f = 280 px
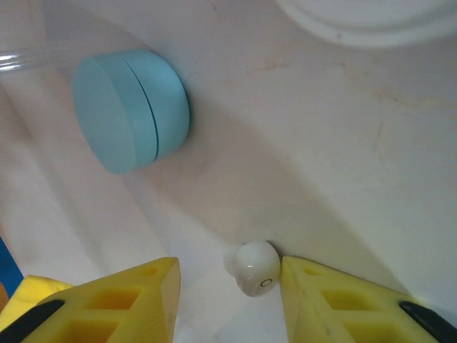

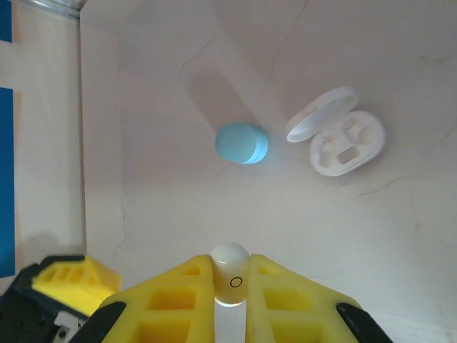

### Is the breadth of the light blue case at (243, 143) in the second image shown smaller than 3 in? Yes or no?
Yes

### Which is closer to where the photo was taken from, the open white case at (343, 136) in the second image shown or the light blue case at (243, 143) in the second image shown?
The open white case

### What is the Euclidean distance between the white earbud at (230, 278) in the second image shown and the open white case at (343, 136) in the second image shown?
About 6.7 in

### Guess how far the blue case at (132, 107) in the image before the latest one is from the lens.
About 3.2 in

